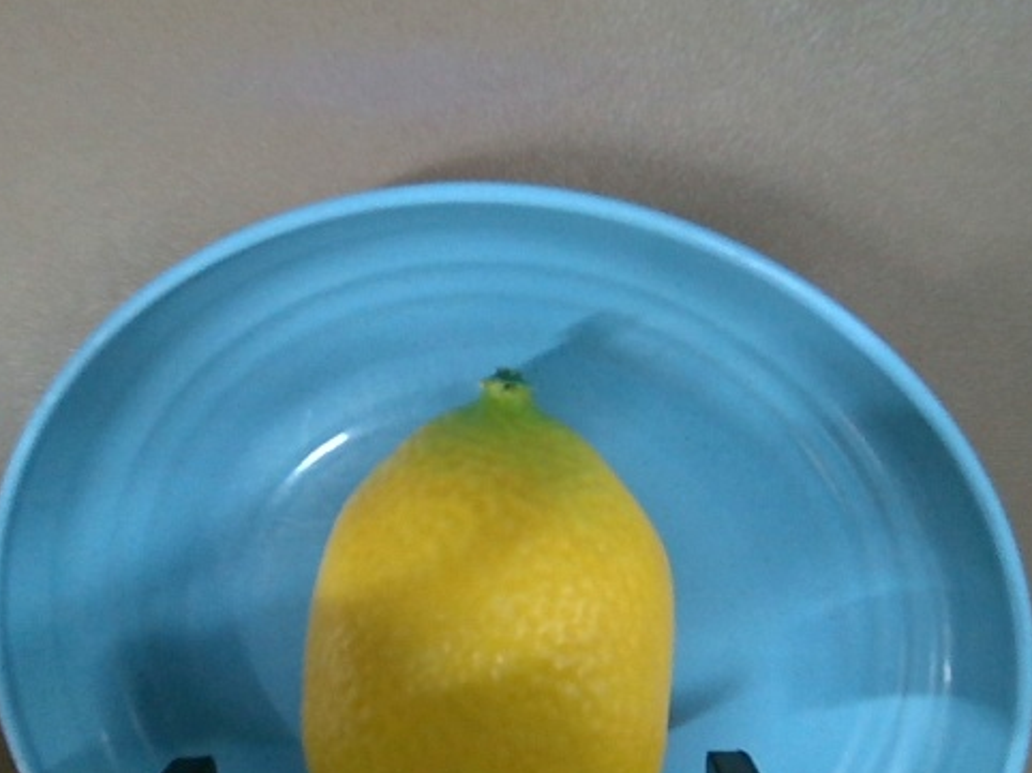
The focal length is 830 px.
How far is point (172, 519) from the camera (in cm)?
17.2
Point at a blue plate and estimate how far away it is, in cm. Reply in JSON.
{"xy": [853, 619], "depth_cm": 16.1}
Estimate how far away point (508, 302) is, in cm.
15.2
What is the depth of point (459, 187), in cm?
13.1
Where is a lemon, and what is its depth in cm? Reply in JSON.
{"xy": [487, 654], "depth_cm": 12.8}
